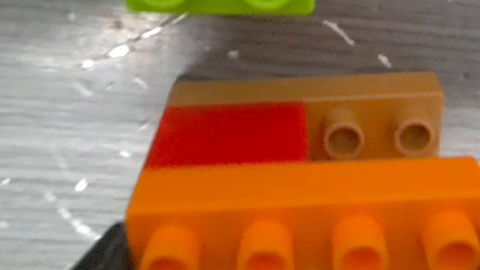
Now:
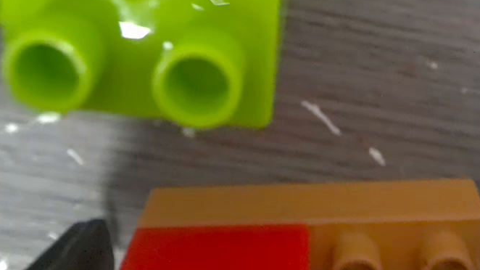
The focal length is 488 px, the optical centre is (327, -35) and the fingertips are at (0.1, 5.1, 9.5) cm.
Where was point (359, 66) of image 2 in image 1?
out of view
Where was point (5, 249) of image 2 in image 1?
[84, 169]
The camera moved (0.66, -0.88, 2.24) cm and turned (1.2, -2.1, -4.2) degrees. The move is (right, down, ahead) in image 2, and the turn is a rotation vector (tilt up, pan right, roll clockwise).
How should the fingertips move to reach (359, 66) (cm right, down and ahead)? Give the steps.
Same point in image 1: out of view, so can't triangulate
Depth by eye ≈ 8.5 cm
Right of the camera ≈ 0.5 cm
Down from the camera ≈ 1.6 cm
Offset = (right, down, depth) − fingertips = (0.5, 1.6, 8.5) − (0.1, 5.1, 9.5) = (0.4, -3.5, -1.0) cm
Between the fingers? no
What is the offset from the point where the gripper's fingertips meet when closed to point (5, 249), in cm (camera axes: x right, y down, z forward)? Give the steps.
Same point in image 1: (84, 169)
Lens distortion: small
With the camera's turn undone = (84, 169) rotated by (-1.2, 2.1, 4.2) degrees = (90, 160)
Shift in y = 160 − 249 = -89 px
Pixels from centre = 160 − (-35) = 195 px
Depth = (focal length × move down − pixels from centre × move ahead) ÷ shift = (488 × (-0.88) − 195 × 2.24) ÷ (-89) = (-429.44 − 436.8) ÷ (-89) = -866.24 ÷ (-89) = 9.7 cm
Right of the camera ≈ -6.4 cm
Down from the camera ≈ 5.3 cm
Offset = (right, down, depth) − fingertips = (-6.4, 5.3, 9.7) − (0.1, 5.1, 9.5) = (-6.5, 0.2, 0.2) cm
Between the fingers? no
